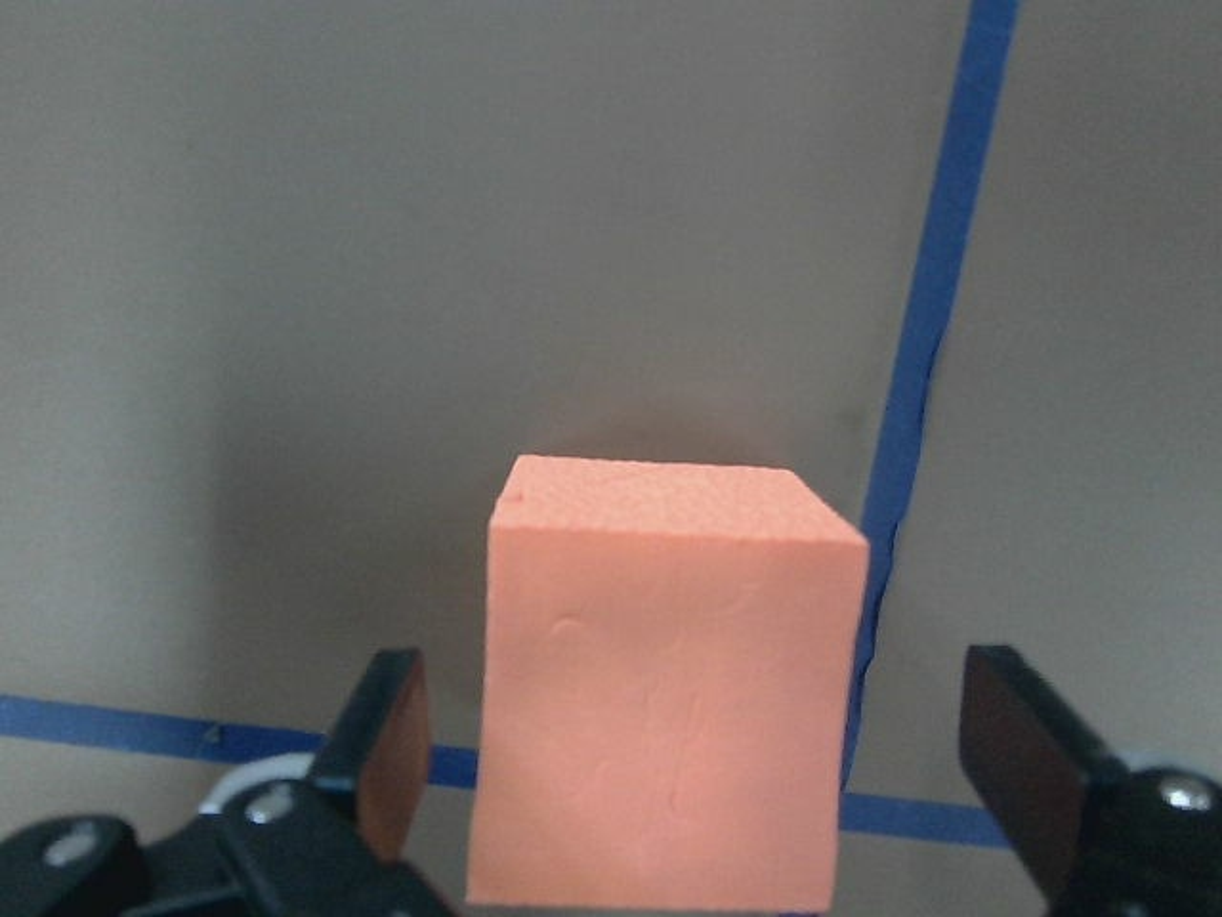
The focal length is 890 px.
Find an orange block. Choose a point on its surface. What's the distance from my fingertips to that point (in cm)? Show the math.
Where the fingertips would meet: pixel (690, 672), depth ≈ 15.9 cm
Orange block: pixel (676, 602), depth ≈ 13.6 cm
Ahead = object depth - fingertip depth = 13.6 - 15.9 = -2.3 cm
Right of the fingertips ≈ -0.4 cm
Down from the fingertips ≈ -1.6 cm
Total distance = √(ahead² + right² + down²) = √((-2.3)² + (-0.4)² + (-1.6)²) = 2.8 cm
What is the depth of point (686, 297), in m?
0.190
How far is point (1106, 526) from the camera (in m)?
0.203
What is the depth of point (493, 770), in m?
0.139
